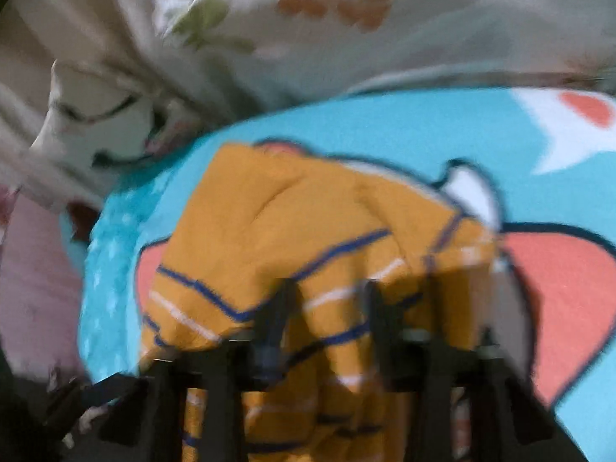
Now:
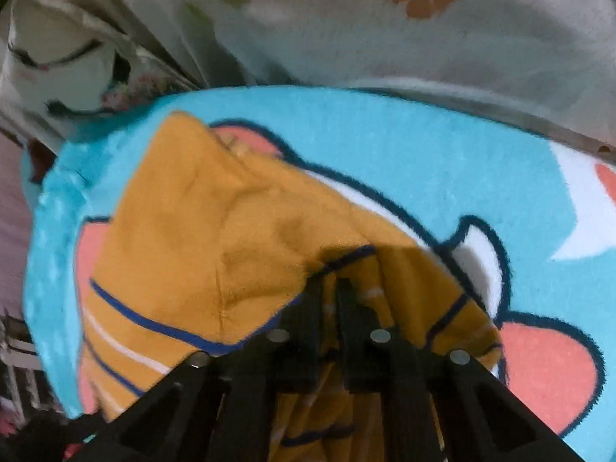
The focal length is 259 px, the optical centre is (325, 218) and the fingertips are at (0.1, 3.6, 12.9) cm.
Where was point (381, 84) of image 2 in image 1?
[365, 86]
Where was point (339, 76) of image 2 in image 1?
[335, 88]
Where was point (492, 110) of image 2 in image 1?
[454, 79]
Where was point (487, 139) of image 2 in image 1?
[457, 102]
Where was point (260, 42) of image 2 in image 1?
[272, 76]
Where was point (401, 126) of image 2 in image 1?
[388, 111]
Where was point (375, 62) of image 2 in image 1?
[356, 70]
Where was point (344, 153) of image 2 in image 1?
[350, 141]
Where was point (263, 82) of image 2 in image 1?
[279, 107]
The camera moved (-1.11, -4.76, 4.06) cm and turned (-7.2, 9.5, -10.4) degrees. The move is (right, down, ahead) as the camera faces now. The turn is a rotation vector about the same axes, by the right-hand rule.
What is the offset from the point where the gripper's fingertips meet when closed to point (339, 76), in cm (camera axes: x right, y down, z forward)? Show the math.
Same point in image 1: (335, 88)
Lens distortion: significant, but it mostly cancels in the depth
Without the rotation = (335, 88) rotated by (7.2, -9.5, 10.4) degrees = (319, 45)
Parallax in y = 45 - 76 = -31 px
Pixels from centre = 45 - 218 = -173 px
Depth = (focal length * move down - pixels from centre * move ahead) / parallax = (259 * (-4.76) - (-173) * 4.06) / (-31) = (-1232.84 - (-702.38)) / (-31) = -530.46 / (-31) = 17.1 cm
Right of the camera ≈ 1.0 cm
Down from the camera ≈ -10.6 cm
From the fingertips = (right, down, depth) - fingertips = (1.0, -10.6, 17.1) - (0.1, 3.6, 12.9) = (0.9, -14.2, 4.2) cm
Between the fingers? no
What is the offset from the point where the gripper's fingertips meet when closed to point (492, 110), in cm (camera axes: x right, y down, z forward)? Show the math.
Same point in image 1: (454, 79)
Lens distortion: significant, but it mostly cancels in the depth
Without the rotation = (454, 79) rotated by (7.2, -9.5, 10.4) degrees = (436, 69)
Parallax in x = 436 - 492 = -56 px
Pixels from centre = 436 - 325 = 111 px
Depth = (focal length * move right - pixels from centre * move ahead) / parallax = (259 * (-1.11) - 111 * 4.06) / (-56) = (-287.49 - 450.66) / (-56) = -738.15 / (-56) = 13.2 cm
Right of the camera ≈ 11.0 cm
Down from the camera ≈ -7.1 cm
From the fingertips = (right, down, depth) - fingertips = (11.0, -7.1, 13.2) - (0.1, 3.6, 12.9) = (10.9, -10.7, 0.3) cm
Between the fingers? no
